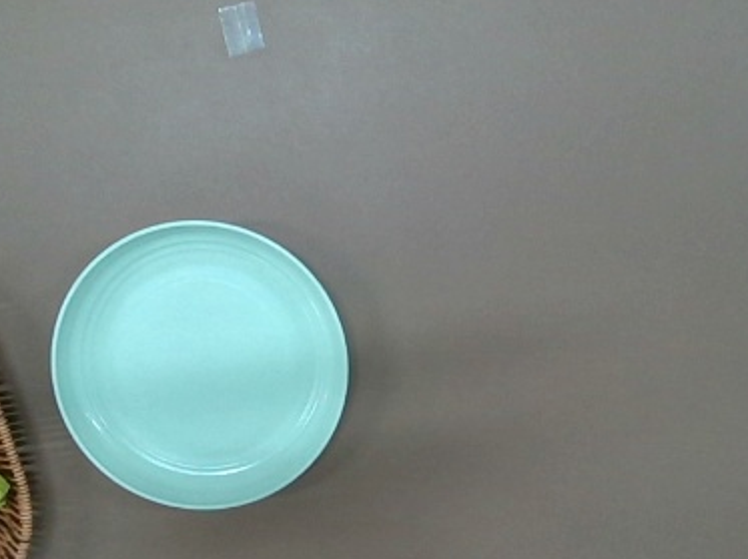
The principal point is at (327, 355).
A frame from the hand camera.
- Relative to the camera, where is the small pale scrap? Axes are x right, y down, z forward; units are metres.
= (-0.054, -0.206, 0.498)
